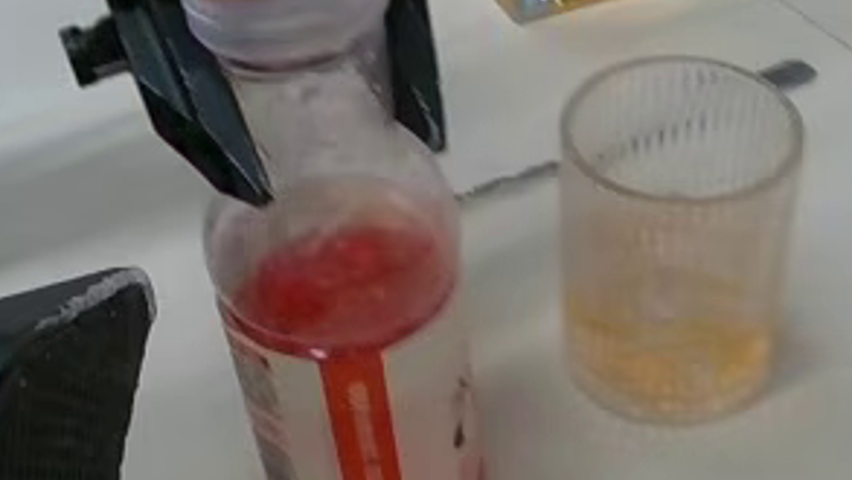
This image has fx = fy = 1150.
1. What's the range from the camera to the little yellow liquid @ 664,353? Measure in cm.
Around 34.2 cm.
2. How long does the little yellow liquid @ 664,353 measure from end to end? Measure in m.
I make the little yellow liquid @ 664,353 about 0.063 m.
